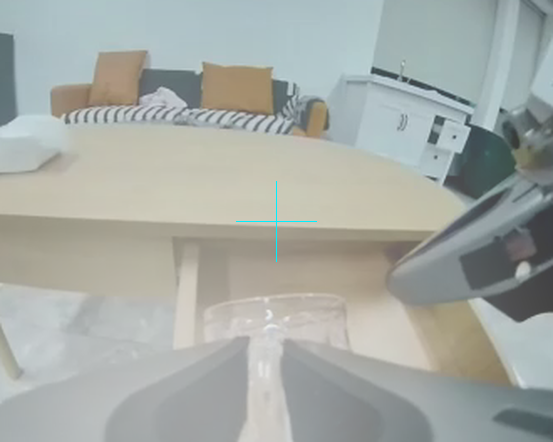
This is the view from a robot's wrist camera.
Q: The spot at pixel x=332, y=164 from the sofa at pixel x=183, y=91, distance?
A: Close to 165.4 cm.
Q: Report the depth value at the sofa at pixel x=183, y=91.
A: Approximately 166.3 cm.
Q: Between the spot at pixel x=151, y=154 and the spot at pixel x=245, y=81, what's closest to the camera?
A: The closer one is the spot at pixel x=151, y=154.
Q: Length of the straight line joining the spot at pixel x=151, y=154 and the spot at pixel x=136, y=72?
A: That's roughly 171.6 cm.
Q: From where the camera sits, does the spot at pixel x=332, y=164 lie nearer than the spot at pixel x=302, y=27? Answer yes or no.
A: Yes
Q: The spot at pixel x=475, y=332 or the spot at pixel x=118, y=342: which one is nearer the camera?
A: Looks like the spot at pixel x=475, y=332.
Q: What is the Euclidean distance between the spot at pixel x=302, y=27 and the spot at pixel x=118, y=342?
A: I'd say 224.8 cm.
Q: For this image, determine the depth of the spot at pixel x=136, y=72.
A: 153.3 cm.
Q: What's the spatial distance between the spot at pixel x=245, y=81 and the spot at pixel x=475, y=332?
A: Roughly 185.9 cm.
